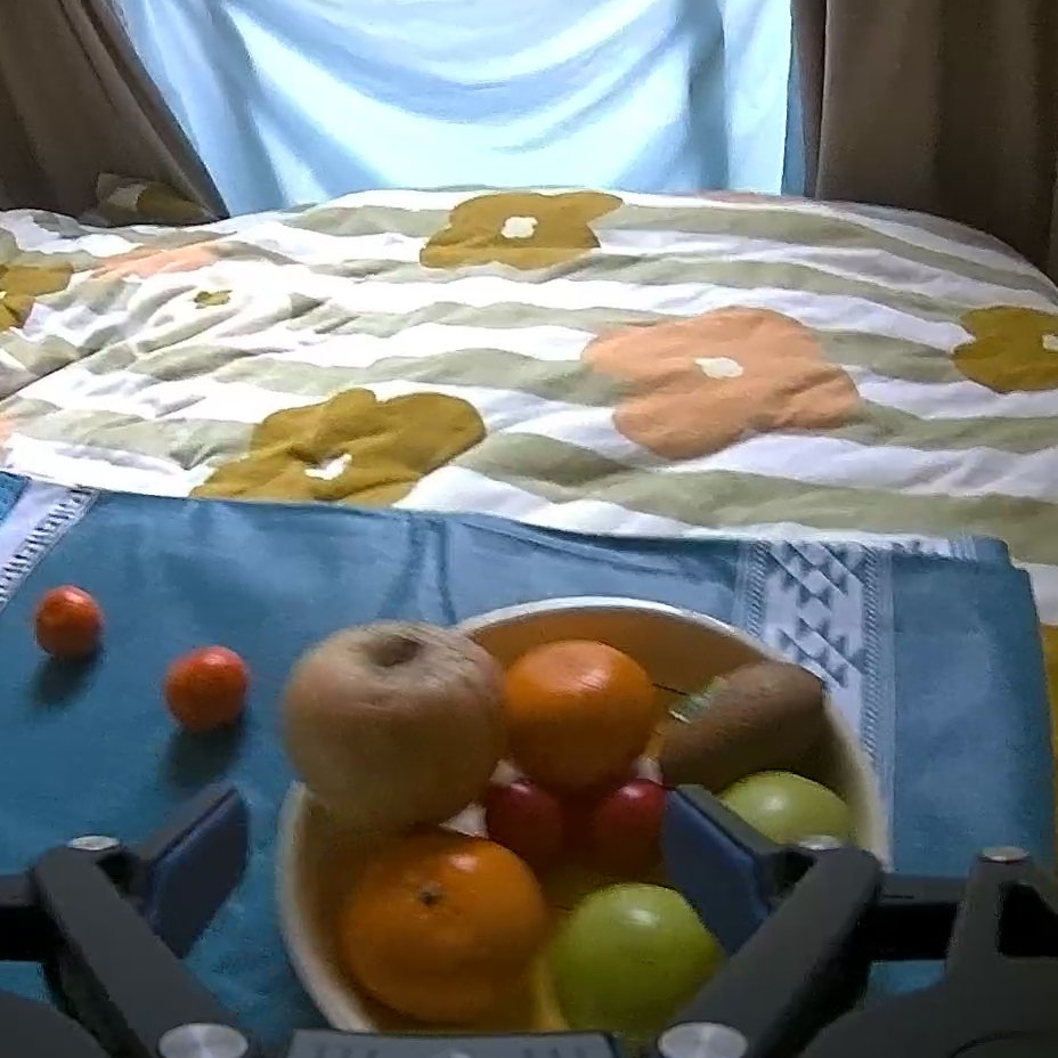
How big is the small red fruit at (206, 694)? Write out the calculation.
True size ≈ 3.5 cm
Endpoints: (206, 648), (206, 730)
Apparent size = 730 - 648 = 82 px
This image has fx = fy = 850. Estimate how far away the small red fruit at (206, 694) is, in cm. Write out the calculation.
Depth = focal length · true size / apparent size = 850 · 3.5 / 82 = 36.3 cm
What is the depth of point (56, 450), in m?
0.971
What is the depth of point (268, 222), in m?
1.296
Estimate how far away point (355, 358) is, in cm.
98.3
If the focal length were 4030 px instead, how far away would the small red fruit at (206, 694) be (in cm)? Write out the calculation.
Depth = focal length · true size / apparent size = 4030 · 3.5 / 82 = 172.0 cm
